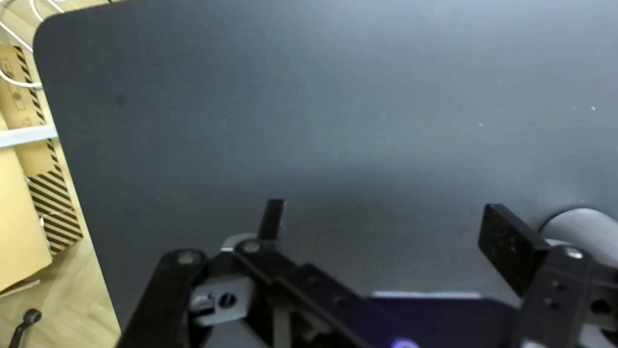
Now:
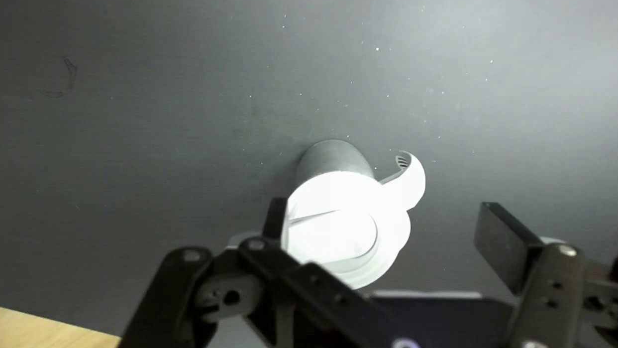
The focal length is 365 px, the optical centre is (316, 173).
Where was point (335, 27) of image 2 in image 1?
[541, 101]
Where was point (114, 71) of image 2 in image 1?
[333, 218]
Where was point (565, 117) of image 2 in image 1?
out of view
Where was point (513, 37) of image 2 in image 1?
out of view
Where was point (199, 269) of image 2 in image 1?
on the gripper
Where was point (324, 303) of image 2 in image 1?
on the gripper
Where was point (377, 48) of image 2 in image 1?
[596, 104]
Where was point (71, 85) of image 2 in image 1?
[300, 242]
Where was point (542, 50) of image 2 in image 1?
out of view
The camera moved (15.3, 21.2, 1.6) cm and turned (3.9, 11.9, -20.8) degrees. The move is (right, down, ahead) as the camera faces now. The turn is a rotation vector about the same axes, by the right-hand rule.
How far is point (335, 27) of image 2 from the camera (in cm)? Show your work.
Same point in image 1: (541, 101)
Lens distortion: small
Corrected for the turn = (541, 101) rotated by (-3.9, -11.9, 20.8) degrees = (453, 195)
Parallax in y = 195 - 27 = 168 px
Pixels from centre = 195 - 173 = 22 px
Depth = (focal length × move down - pixels from centre × move ahead) / parallax = (365 × 21.2 - 22 × 1.6) / 168 = (7738 - 35.2) / 168 = 7702.8 / 168 = 45.9 cm
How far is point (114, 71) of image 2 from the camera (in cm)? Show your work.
Same point in image 1: (333, 218)
Lens distortion: small
Corrected for the turn = (333, 218) rotated by (-3.9, -11.9, 20.8) degrees = (236, 233)
Parallax in y = 233 - 71 = 162 px
Pixels from centre = 233 - 173 = 60 px
Depth = (focal length × move down - pixels from centre × move ahead) / parallax = (365 × 21.2 - 60 × 1.6) / 162 = (7738 - 96) / 162 = 7642 / 162 = 47.2 cm
